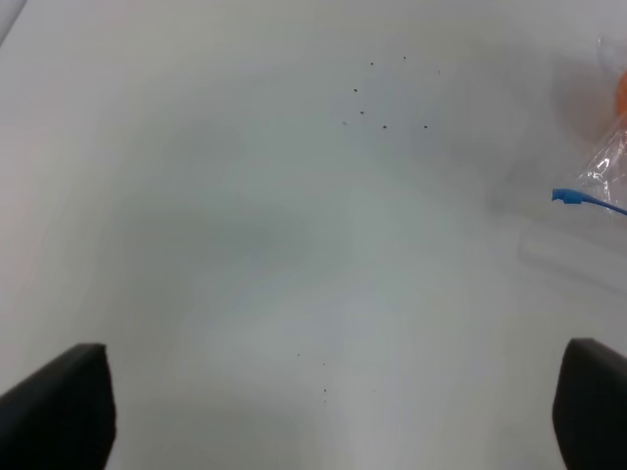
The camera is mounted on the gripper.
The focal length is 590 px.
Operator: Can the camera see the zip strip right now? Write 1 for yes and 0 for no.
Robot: 1
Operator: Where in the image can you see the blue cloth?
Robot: Not in this picture.
